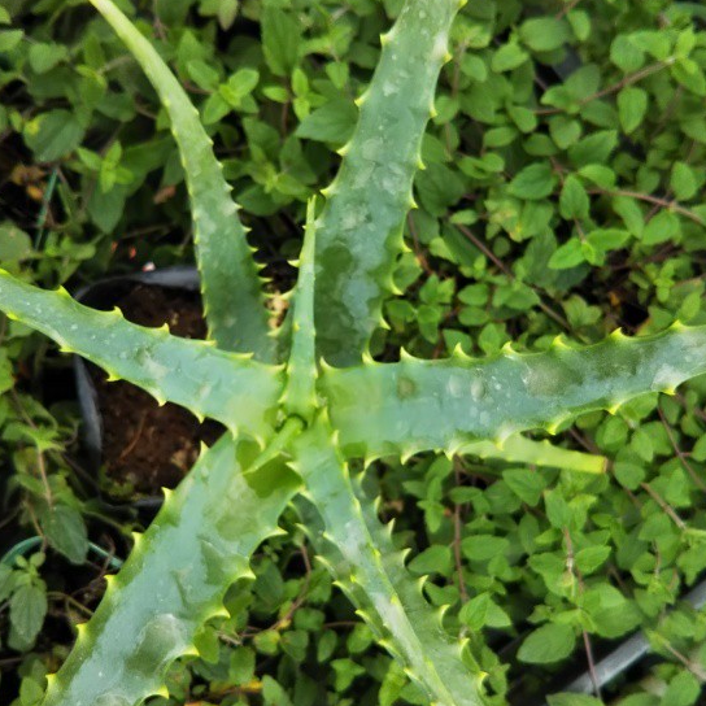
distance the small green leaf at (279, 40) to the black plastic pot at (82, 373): 18.0 centimetres
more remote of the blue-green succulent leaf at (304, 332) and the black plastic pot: the black plastic pot
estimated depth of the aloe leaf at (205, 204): 50.2 centimetres
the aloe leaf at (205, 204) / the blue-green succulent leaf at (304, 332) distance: 9.4 centimetres
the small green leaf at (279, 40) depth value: 55.3 centimetres
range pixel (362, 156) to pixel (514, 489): 16.7 centimetres
